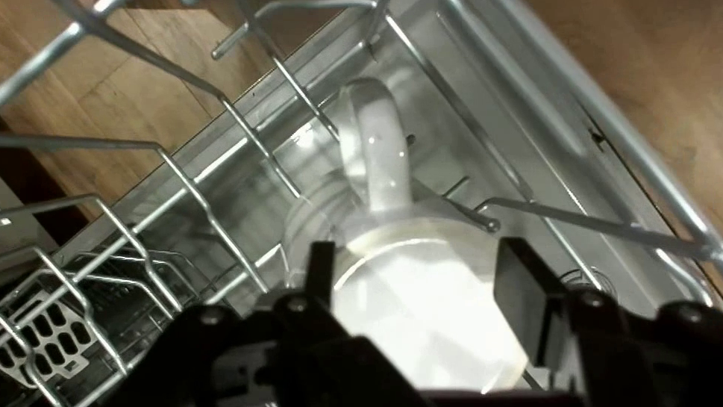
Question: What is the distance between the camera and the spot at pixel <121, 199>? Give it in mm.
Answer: 652 millimetres.

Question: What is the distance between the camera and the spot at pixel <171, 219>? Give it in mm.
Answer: 668 millimetres.

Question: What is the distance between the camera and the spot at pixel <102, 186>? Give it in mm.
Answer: 859 millimetres.

